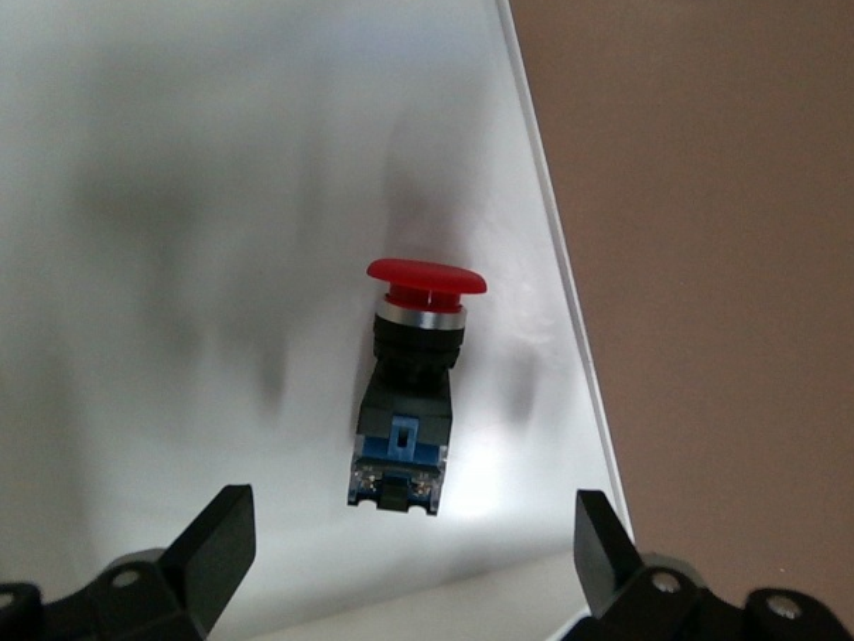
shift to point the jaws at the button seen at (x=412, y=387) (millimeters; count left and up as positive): +3, +30
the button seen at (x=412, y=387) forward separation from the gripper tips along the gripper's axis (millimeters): 20
